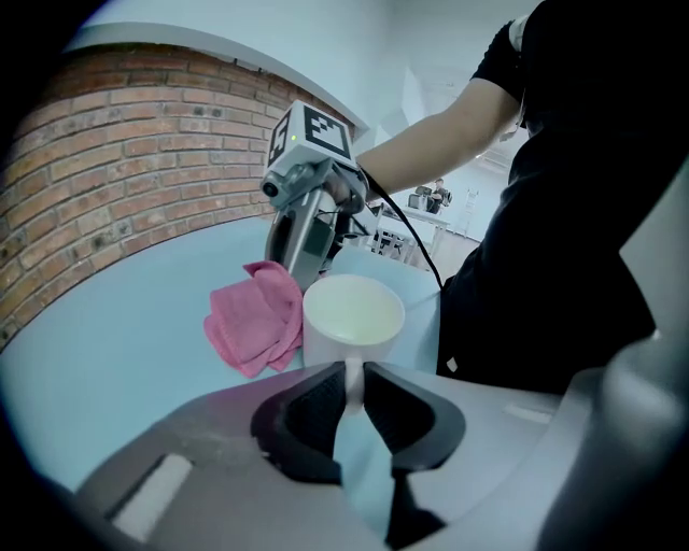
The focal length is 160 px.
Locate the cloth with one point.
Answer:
(256,319)

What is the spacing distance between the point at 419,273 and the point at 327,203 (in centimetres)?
33.6

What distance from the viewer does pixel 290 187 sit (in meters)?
0.140

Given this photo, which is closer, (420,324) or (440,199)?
(420,324)

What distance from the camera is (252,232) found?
49.0cm

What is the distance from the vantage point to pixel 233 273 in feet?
0.947

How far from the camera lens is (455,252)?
2.736 m

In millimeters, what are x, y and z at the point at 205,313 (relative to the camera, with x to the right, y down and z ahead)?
(-215, 50, 196)

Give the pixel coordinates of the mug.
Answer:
(354, 322)

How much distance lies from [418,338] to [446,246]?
3.341 m

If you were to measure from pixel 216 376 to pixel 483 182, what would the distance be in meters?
4.376

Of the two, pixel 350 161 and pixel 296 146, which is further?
pixel 350 161

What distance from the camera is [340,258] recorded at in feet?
1.337

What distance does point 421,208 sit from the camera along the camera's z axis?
87.45 inches

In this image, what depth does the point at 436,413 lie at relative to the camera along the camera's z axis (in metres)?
0.047

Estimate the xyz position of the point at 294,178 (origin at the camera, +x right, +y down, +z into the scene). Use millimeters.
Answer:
(-50, -96, 133)

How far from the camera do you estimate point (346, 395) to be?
0.099 meters

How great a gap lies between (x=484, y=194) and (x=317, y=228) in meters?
4.193

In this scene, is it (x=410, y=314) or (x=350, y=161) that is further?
(x=410, y=314)
